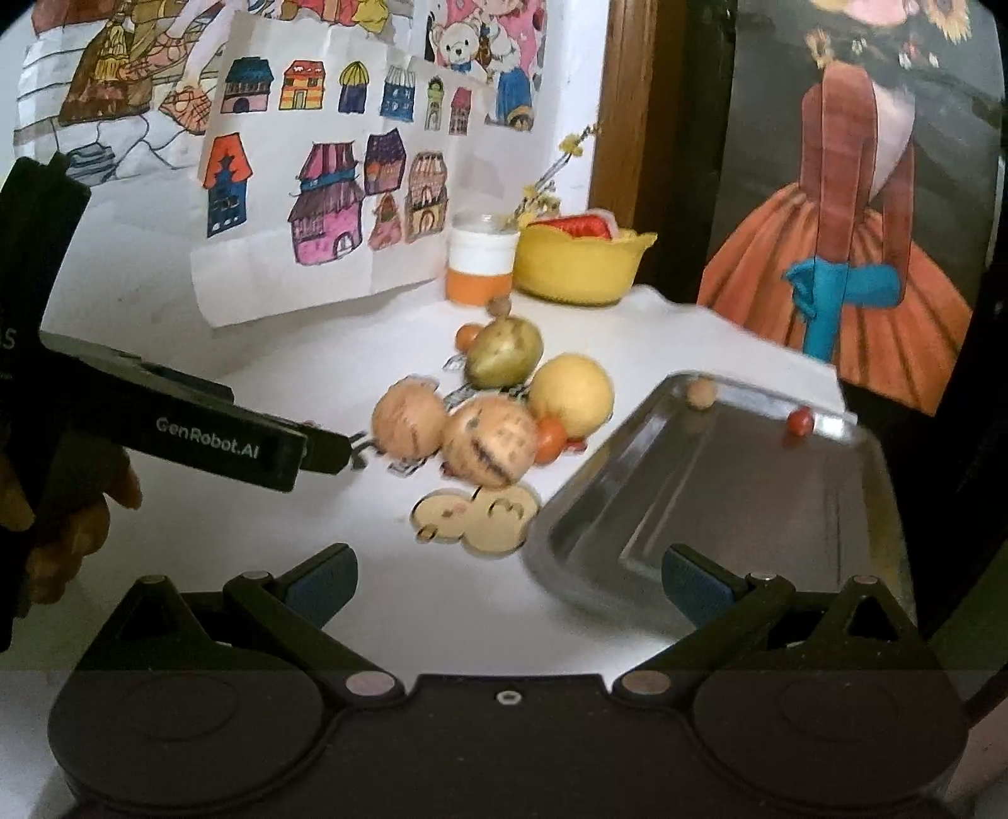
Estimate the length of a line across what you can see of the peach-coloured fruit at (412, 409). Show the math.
Real span ≈ 4.8 cm
Edges: (399, 458), (420, 380)
Apparent span = √((420 - 399)² + (458 - 380)²) = 81 px
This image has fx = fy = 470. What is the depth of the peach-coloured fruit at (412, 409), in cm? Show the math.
Depth = focal length × real span / apparent span = 470 × 4.8 / 81 = 27.9 cm
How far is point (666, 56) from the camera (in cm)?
56.4
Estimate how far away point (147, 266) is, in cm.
24.7
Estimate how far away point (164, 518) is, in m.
0.201
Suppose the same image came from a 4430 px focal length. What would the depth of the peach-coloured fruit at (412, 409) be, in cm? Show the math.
Depth = focal length × real span / apparent span = 4430 × 4.8 / 81 = 262.5 cm
